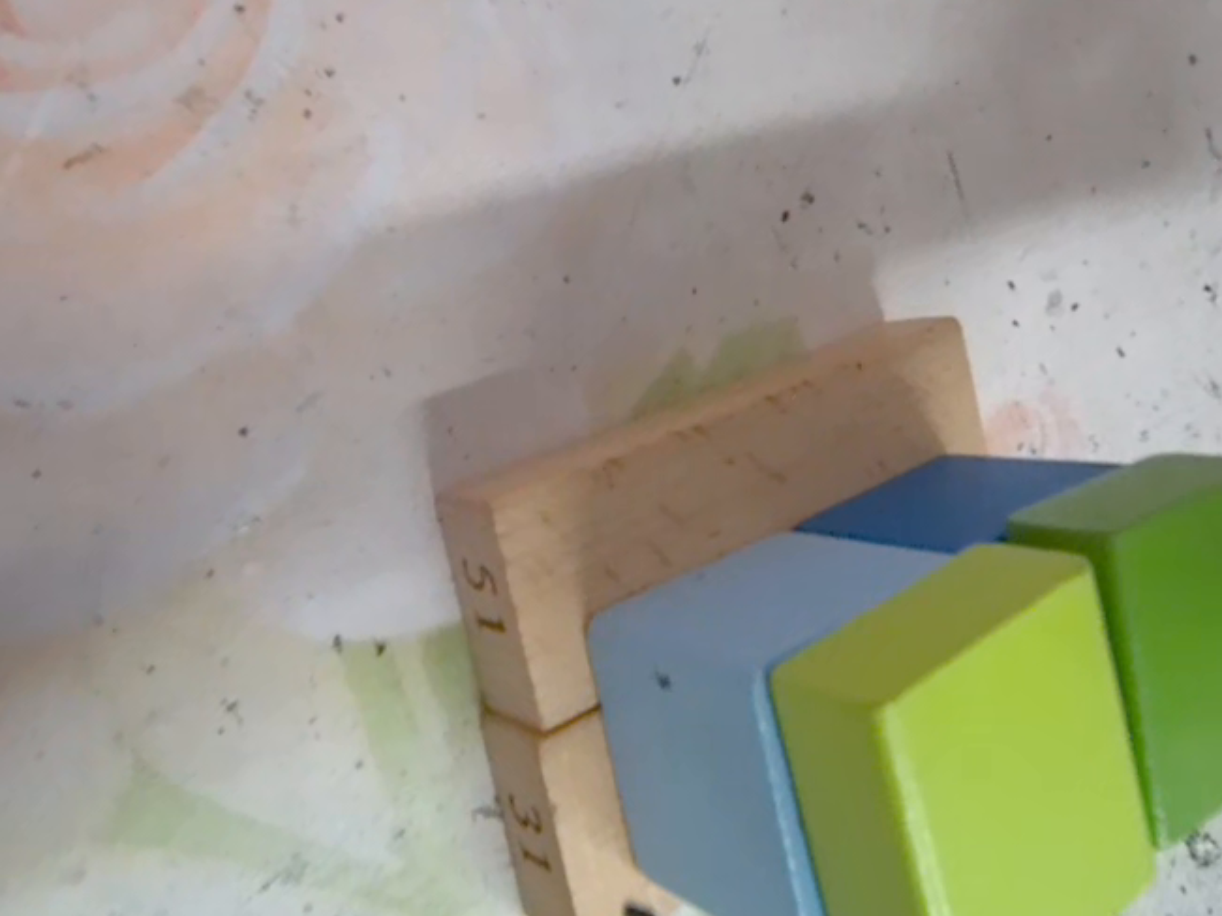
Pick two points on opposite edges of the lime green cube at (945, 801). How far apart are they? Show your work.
Real size ≈ 3.2 cm
Edges: (805, 836), (1131, 757)
Size in pixels = √((1131 - 805)² + (836 - 757)²) = 335 px
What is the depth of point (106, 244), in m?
0.127
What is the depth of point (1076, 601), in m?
0.117
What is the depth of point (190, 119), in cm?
13.3
